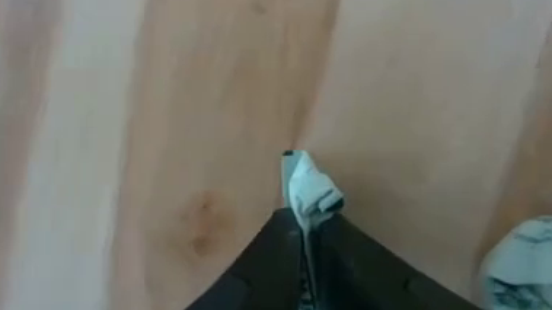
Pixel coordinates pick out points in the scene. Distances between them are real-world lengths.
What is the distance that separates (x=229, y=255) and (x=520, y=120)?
0.235 feet

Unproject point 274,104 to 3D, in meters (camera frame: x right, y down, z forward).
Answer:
(0.000, -0.011, 0.105)

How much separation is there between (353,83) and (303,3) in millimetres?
20

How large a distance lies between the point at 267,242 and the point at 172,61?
0.155ft

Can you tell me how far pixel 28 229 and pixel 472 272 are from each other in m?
0.11

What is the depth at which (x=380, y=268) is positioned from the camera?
76 mm

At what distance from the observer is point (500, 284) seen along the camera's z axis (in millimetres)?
101

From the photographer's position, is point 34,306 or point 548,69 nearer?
point 548,69

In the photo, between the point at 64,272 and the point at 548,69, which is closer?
the point at 548,69

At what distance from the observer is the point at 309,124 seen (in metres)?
0.10

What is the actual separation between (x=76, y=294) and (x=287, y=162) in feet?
0.21

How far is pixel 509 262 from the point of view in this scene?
0.331 ft

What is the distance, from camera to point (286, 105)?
0.10m

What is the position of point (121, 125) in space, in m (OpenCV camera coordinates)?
(-0.037, -0.007, 0.110)

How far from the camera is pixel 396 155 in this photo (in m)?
0.10

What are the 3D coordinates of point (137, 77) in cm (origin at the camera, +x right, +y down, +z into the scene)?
(-3.2, -1.8, 10.8)

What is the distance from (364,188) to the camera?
10.6cm

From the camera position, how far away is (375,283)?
0.07 metres

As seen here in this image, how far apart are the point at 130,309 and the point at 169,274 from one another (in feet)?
0.05

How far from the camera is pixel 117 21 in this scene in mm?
106
